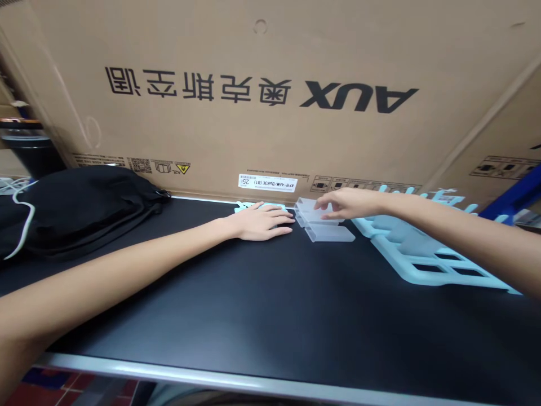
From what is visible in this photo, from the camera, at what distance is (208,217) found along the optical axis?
1.495ft

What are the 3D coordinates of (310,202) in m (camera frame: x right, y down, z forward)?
(0.092, 0.001, 0.438)

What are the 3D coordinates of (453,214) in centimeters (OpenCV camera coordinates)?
(21.0, 1.9, 23.1)

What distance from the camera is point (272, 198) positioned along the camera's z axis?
50.3 centimetres

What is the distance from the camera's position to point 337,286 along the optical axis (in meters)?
0.274

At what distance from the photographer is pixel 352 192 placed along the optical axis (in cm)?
32.9

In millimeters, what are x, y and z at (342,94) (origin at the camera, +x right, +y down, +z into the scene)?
(128, -260, 343)

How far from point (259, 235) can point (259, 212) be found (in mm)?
71

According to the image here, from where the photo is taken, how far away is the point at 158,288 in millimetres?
219

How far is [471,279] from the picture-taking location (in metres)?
0.297

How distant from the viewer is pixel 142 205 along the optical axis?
37.6 centimetres

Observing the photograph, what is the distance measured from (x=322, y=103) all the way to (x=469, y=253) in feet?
1.197

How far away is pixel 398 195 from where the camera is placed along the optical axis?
280mm

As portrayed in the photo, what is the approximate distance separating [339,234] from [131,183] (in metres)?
0.474

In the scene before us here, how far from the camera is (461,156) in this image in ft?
1.372

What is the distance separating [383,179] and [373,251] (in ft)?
0.742

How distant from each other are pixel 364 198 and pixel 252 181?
9.83 inches
